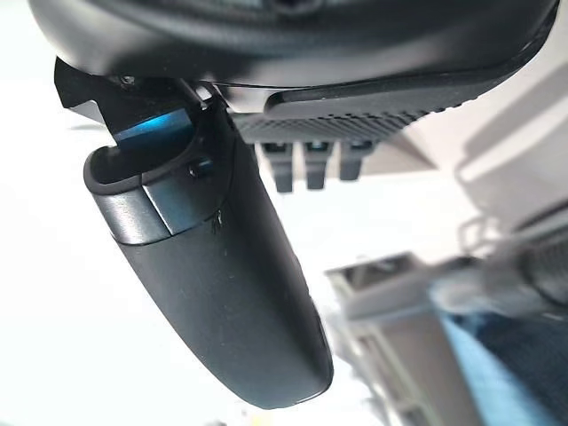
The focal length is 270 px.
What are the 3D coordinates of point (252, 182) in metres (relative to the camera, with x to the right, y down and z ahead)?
(-0.007, -0.010, 0.068)

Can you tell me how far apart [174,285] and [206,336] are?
0.017 m

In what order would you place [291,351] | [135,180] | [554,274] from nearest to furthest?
1. [135,180]
2. [291,351]
3. [554,274]

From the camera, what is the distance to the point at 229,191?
0.061 meters

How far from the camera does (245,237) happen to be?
0.212 ft

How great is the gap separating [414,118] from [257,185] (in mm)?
52

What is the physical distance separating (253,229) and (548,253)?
0.442 feet

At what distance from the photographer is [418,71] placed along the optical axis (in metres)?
0.058

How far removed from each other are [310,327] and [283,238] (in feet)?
0.093

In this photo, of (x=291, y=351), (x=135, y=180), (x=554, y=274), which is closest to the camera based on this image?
(x=135, y=180)

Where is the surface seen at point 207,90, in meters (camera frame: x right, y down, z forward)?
(-0.018, -0.031, 0.064)

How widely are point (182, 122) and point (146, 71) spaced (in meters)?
0.011

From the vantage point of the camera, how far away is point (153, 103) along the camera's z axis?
0.056 meters

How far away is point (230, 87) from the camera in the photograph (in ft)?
0.208

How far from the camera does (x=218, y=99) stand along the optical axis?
0.067m

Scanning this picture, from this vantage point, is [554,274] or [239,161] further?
[554,274]

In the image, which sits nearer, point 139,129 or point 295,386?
point 139,129

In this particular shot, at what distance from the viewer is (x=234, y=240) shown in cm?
6.2

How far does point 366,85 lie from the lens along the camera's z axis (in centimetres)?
6.2

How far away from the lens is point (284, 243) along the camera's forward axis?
0.078 metres

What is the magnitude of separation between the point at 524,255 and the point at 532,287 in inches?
0.62

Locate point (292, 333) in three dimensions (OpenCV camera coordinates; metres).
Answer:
(0.003, 0.032, 0.075)

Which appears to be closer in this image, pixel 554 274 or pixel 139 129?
pixel 139 129
